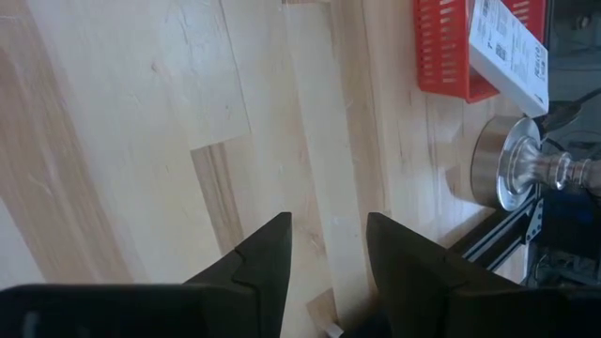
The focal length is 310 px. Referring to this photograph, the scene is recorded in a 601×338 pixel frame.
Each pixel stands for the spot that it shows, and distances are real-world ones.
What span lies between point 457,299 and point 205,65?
18.1cm

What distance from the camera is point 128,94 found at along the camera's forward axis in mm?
166

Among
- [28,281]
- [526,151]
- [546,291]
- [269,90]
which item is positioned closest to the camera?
[546,291]

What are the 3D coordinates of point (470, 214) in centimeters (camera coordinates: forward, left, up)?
(41.2, -23.1, -5.9)

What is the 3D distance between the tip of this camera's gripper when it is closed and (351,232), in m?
0.183

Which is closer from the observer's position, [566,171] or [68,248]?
[68,248]

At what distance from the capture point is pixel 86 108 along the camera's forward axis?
0.515ft

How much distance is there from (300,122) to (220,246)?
108 millimetres

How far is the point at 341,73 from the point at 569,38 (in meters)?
3.052

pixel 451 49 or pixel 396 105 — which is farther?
pixel 396 105

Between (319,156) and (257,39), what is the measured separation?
99 millimetres

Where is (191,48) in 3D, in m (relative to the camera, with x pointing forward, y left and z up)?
(0.181, 0.065, 0.073)

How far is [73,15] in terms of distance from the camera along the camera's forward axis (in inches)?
5.83

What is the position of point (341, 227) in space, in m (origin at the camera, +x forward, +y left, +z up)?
(0.276, -0.037, -0.051)

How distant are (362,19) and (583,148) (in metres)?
3.735

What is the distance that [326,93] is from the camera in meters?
0.242

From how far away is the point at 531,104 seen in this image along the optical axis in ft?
0.919

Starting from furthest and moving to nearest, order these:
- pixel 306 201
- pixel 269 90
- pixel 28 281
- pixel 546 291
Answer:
pixel 306 201 → pixel 269 90 → pixel 28 281 → pixel 546 291

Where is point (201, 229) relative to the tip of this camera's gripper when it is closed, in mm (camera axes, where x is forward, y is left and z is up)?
(93, 77, -20)

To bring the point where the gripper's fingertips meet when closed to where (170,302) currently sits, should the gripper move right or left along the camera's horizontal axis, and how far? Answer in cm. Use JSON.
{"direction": "left", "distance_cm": 2.6}

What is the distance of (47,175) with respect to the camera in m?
0.152

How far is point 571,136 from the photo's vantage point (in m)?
2.965

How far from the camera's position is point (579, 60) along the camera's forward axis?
7.959 ft

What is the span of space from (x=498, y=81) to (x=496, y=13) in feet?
0.210

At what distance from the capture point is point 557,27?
2294 millimetres

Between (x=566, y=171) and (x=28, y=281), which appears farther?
(x=566, y=171)

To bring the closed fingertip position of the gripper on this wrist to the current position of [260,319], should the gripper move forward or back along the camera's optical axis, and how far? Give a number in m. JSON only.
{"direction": "back", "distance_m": 0.048}
